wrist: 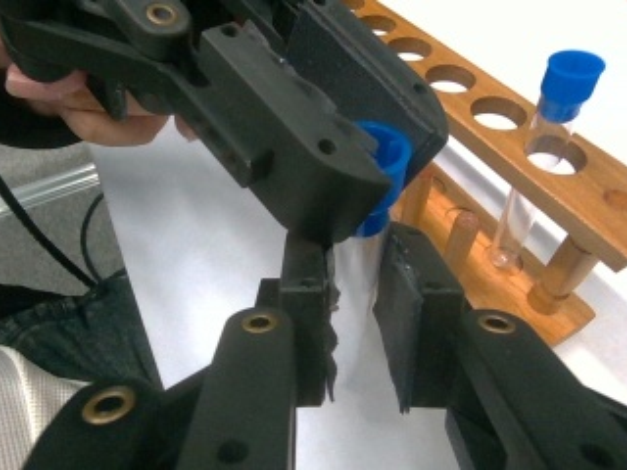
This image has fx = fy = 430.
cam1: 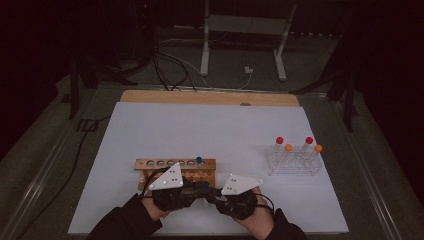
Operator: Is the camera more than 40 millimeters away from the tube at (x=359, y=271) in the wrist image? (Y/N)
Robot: Y.
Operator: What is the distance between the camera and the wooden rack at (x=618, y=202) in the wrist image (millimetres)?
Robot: 147 millimeters.
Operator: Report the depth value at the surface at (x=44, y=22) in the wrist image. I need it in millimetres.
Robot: 82 millimeters.
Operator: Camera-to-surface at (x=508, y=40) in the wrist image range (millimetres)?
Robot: 375 millimeters.
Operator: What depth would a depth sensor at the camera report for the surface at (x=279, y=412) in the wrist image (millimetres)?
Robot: 52 millimeters.
